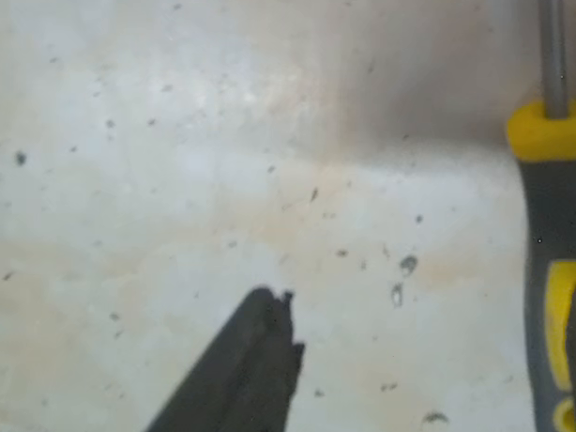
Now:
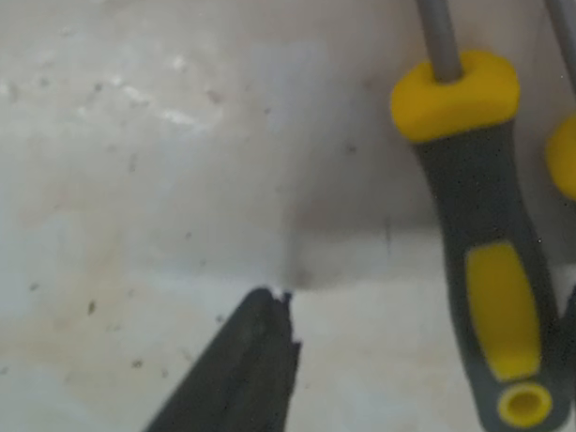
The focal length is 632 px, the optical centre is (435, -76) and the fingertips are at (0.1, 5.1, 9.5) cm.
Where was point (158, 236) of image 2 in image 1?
[380, 134]
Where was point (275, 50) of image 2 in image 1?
out of view
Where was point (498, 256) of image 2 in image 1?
out of view
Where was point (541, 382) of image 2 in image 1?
out of view
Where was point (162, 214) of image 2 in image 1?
[387, 114]
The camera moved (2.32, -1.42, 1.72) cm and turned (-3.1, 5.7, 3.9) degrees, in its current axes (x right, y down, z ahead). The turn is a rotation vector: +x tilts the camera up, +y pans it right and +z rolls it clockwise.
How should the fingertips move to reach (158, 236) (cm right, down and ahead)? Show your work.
Same point in image 1: (380, 134)
Lens distortion: small
Without the rotation = (380, 134) rotated by (3.1, -5.7, -3.9) degrees = (331, 104)
Parallax in x = 331 − 158 = 173 px
Pixels from centre = 331 − 435 = -104 px
Depth = (focal length × move right − pixels from centre × move ahead) ÷ parallax = (632 × 2.32 − (-104) × 1.72) ÷ 173 = (1466.24 − (-178.88)) ÷ 173 = 1645.12 ÷ 173 = 9.5 cm
Right of the camera ≈ -4.2 cm
Down from the camera ≈ 4.4 cm
Offset = (right, down, depth) − fingertips = (-4.2, 4.4, 9.5) − (0.1, 5.1, 9.5) = (-4.3, -0.7, 0.0) cm
Between the fingers? maybe
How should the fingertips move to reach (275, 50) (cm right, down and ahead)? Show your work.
Same point in image 1: out of view, so can't triangulate
Depth by eye ≈ 8.5 cm
Right of the camera = (x − centre x) × depth ÷ focal length = (275 − 435) × 8.5 ÷ 632 = -2.2 cm
Down from the camera = (y − centre y) × depth ÷ focal length = (50 − (-76)) × 8.5 ÷ 632 = 1.7 cm
Offset = (right, down, depth) − fingertips = (-2.2, 1.7, 8.5) − (0.1, 5.1, 9.5) = (-2.3, -3.4, -1.0) cm
Between the fingers? no
